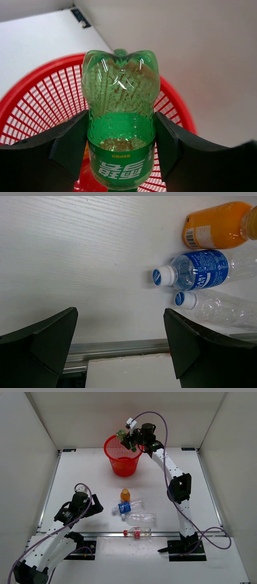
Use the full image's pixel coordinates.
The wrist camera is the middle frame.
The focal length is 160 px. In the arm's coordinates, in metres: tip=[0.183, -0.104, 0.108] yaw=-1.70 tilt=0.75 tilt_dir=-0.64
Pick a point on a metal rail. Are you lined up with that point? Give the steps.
Metal rail: pixel (120, 350)
Going straight down, the gripper lands at: (95, 289)
Gap right in the picture ≈ 0.043 m
Gap up in the picture ≈ -0.120 m
Picture right, in the arm's axes = (cos(yaw), sin(yaw)) = (cos(-1.70), sin(-1.70)) = (-0.129, -0.992)
Picture up, in the arm's axes = (-sin(yaw), cos(yaw)) = (0.992, -0.129)
Move = gap right * picture right + gap up * picture up = 0.043 * (-0.129, -0.992) + (-0.120) * (0.992, -0.129) = (-0.125, -0.027) m
New position = tip + move = (0.183, -0.104) + (-0.125, -0.027) = (0.058, -0.131) m
Distance to move = sqrt((-0.125)^2 + (-0.027)^2) = 0.128 m
Lined up (within 0.02 m)? 0.128 >= 0.02, so no
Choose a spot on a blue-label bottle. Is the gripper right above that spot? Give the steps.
Blue-label bottle: pixel (201, 270)
Going straight down, the gripper lands at: (95, 289)
Gap right in the picture ≈ 0.141 m
Gap up in the picture ≈ 0.029 m
Picture right, in the arm's axes = (cos(yaw), sin(yaw)) = (cos(-1.70), sin(-1.70)) = (-0.129, -0.992)
Picture up, in the arm's axes = (-sin(yaw), cos(yaw)) = (0.992, -0.129)
Move = gap right * picture right + gap up * picture up = 0.141 * (-0.129, -0.992) + 0.029 * (0.992, -0.129) = (0.011, -0.144) m
New position = tip + move = (0.183, -0.104) + (0.011, -0.144) = (0.194, -0.248) m
Distance to move = sqrt(0.011^2 + (-0.144)^2) = 0.144 m
Lined up (within 0.02 m)? 0.144 >= 0.02, so no
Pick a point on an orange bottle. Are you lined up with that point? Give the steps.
Orange bottle: pixel (217, 226)
Going straight down, the gripper lands at: (95, 289)
Gap right in the picture ≈ 0.153 m
Gap up in the picture ≈ 0.089 m
Picture right, in the arm's axes = (cos(yaw), sin(yaw)) = (cos(-1.70), sin(-1.70)) = (-0.129, -0.992)
Picture up, in the arm's axes = (-sin(yaw), cos(yaw)) = (0.992, -0.129)
Move = gap right * picture right + gap up * picture up = 0.153 * (-0.129, -0.992) + 0.089 * (0.992, -0.129) = (0.069, -0.163) m
New position = tip + move = (0.183, -0.104) + (0.069, -0.163) = (0.252, -0.267) m
Distance to move = sqrt(0.069^2 + (-0.163)^2) = 0.177 m
Lined up (within 0.02 m)? 0.177 >= 0.02, so no
